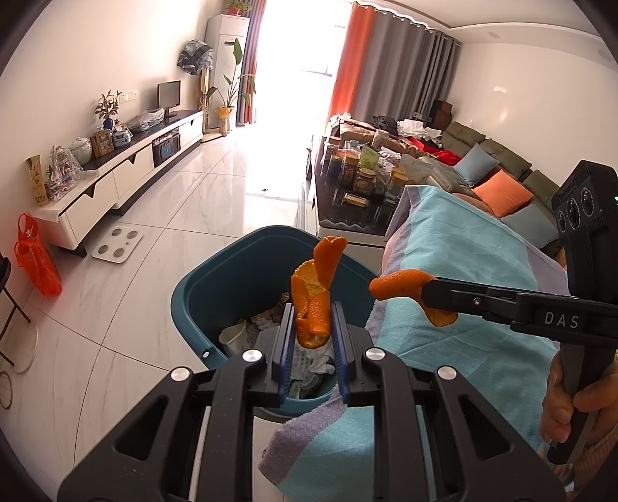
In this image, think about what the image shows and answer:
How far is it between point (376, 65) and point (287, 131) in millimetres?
1648

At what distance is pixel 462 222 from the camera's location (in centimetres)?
29.1

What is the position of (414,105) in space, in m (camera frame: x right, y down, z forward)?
(1.533, -2.133, 2.834)

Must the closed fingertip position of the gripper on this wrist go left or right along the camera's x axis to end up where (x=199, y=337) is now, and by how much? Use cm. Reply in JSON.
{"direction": "left", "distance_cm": 8.8}

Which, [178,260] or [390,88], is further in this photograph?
[390,88]

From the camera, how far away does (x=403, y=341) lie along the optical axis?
14.3 centimetres

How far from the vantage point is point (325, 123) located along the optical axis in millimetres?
3112

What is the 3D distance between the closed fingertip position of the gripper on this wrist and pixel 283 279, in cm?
19.5

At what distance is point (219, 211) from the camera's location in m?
1.445

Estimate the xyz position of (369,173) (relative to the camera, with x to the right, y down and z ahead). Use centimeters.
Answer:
(24.5, -31.6, 94.9)

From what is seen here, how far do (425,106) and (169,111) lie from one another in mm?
3398

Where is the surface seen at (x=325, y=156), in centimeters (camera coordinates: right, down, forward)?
(7.6, -50.8, 123.5)

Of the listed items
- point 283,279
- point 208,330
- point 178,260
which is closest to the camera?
point 208,330

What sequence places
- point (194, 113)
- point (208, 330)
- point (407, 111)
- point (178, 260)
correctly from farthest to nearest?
point (407, 111), point (194, 113), point (178, 260), point (208, 330)

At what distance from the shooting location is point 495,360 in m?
0.132

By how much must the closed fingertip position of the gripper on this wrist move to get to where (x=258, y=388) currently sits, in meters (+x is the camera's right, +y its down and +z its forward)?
(-0.016, 0.008, -0.068)

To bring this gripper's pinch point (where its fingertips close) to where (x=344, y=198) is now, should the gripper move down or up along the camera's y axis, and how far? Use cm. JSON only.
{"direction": "up", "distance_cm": 23.6}

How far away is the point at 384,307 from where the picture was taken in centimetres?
17.9

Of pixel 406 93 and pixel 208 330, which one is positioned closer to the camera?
pixel 208 330

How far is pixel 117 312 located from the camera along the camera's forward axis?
2.438 feet

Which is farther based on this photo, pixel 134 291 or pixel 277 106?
pixel 277 106

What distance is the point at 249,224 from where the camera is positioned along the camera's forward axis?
1395 mm

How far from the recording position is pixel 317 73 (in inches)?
109.00

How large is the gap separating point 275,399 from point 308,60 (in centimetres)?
377.7

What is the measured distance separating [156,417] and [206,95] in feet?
10.271

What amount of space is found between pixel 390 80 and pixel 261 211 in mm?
2815

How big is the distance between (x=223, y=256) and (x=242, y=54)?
3182mm
